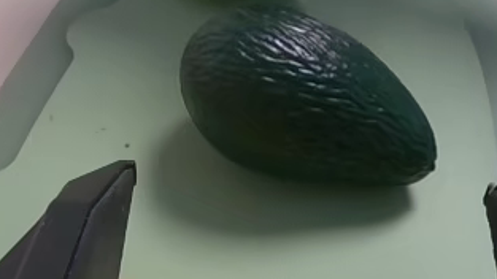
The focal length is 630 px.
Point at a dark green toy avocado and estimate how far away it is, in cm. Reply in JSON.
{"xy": [288, 95], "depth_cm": 21.5}
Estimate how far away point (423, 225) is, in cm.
23.5
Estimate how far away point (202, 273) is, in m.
0.217
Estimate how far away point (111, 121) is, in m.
0.259
